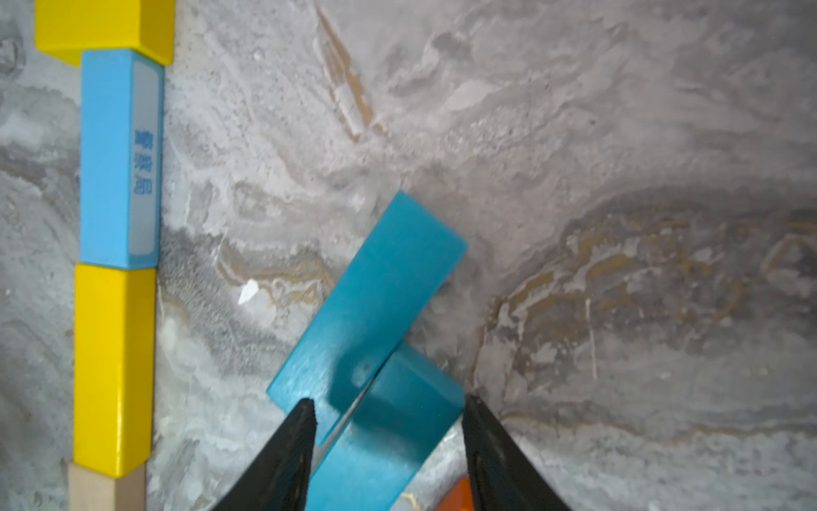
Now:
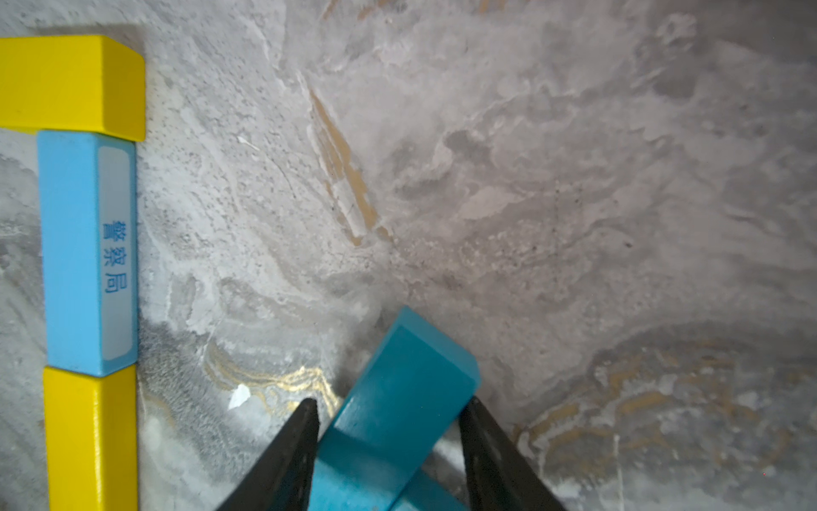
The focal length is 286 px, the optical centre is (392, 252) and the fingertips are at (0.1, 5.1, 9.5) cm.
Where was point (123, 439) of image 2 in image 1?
[143, 333]
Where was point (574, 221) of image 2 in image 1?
[544, 105]
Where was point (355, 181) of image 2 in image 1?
[354, 85]
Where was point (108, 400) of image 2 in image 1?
[132, 293]
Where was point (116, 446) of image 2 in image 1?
[137, 338]
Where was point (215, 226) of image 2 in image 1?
[231, 135]
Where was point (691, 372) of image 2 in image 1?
[652, 234]
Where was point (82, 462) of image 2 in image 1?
[106, 356]
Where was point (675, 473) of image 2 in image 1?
[642, 331]
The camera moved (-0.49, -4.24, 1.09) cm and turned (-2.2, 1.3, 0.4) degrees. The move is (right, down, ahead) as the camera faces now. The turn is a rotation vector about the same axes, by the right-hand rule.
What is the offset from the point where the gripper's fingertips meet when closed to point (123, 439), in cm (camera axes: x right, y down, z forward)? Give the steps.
Match in image 1: (143, 333)
Lens distortion: small
Corrected for the turn = (143, 333) rotated by (2.2, -1.3, -0.4) degrees = (135, 325)
Parallax in y = 325 - 439 = -114 px
Pixels from centre = 325 - 252 = 73 px
Depth = (focal length × move down - pixels from centre × move ahead) / parallax = (286 × (-4.24) - 73 × 1.09) / (-114) = (-1212.64 - 79.57) / (-114) = -1292.21 / (-114) = 11.3 cm
Right of the camera ≈ -10.6 cm
Down from the camera ≈ 7.0 cm
From the fingertips = (right, down, depth) - fingertips = (-10.6, 7.0, 11.3) - (0.1, 5.1, 9.5) = (-10.7, 1.9, 1.8) cm
If I closed now, would that point be between the fingertips? no
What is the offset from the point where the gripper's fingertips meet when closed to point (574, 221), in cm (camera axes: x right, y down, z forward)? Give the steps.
Match in image 1: (544, 105)
Lens distortion: small
Corrected for the turn = (544, 105) rotated by (2.2, -1.3, -0.4) degrees = (538, 92)
Parallax in y = 92 - 221 = -129 px
Pixels from centre = 92 - 252 = -160 px
Depth = (focal length × move down - pixels from centre × move ahead) / parallax = (286 × (-4.24) - (-160) × 1.09) / (-129) = (-1212.64 - (-174.4)) / (-129) = -1038.24 / (-129) = 8.0 cm
Right of the camera = (x - centre x) × depth / focal length = (574 - 392) × 8.0 / 286 = 5.1 cm
Down from the camera = (y - centre y) × depth / focal length = (221 - 252) × 8.0 / 286 = -0.9 cm
From the fingertips = (right, down, depth) - fingertips = (5.1, -0.9, 8.0) - (0.1, 5.1, 9.5) = (5.0, -6.0, -1.5) cm
If I closed now, would that point be between the fingertips? no
